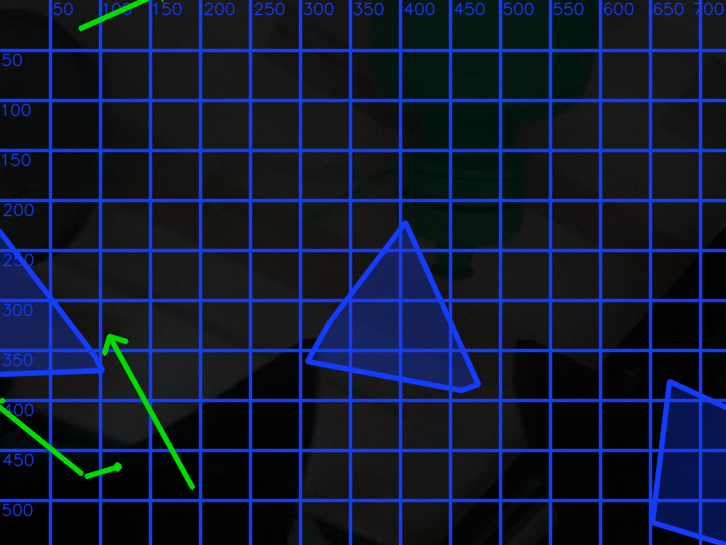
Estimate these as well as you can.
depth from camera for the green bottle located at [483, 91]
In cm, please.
Depth: 13.8 cm.

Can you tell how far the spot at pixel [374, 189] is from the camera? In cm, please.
The camera is 22.0 cm from the spot at pixel [374, 189].

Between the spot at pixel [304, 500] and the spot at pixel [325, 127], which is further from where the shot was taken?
That's the spot at pixel [304, 500].

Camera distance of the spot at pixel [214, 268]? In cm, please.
Roughly 24.1 cm.

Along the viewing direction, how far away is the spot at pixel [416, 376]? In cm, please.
26.4 cm, roughly.

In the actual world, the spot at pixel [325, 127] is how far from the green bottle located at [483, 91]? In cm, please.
The distance is about 8.8 cm.

